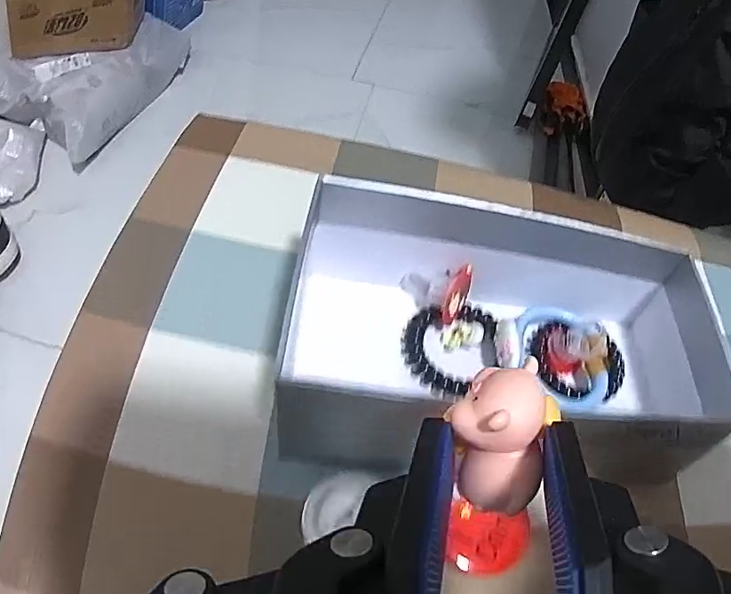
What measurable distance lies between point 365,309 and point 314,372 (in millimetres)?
43

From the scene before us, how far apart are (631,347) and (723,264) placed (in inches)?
5.37

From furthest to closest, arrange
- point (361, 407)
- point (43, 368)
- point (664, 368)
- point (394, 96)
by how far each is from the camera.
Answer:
point (394, 96), point (43, 368), point (664, 368), point (361, 407)

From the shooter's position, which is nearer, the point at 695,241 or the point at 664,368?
the point at 664,368

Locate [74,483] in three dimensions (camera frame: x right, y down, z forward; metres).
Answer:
(-0.121, 0.071, 0.188)

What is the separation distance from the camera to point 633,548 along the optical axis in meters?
0.069

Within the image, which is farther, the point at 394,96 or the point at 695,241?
the point at 394,96

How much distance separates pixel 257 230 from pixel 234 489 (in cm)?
13.6

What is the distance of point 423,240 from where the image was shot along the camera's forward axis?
24.5 cm

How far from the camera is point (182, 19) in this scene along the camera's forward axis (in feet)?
3.865

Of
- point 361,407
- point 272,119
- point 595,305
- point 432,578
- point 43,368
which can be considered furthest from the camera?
point 272,119

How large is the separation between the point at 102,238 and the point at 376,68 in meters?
0.745

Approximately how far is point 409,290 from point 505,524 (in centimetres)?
12.0

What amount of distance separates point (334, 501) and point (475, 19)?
165.0cm

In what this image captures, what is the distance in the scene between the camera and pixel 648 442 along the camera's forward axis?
0.186 meters

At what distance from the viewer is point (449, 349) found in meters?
0.253

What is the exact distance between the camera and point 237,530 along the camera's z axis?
190mm

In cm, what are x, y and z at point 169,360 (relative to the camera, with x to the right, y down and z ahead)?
(-8.7, 2.7, 22.9)

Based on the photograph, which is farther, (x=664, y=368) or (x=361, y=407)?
(x=664, y=368)

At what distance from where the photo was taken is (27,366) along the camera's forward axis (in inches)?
25.75

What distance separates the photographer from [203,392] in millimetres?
223

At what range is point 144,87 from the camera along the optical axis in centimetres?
95.6

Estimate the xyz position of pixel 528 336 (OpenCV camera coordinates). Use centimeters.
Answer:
(7.8, 1.9, 25.5)
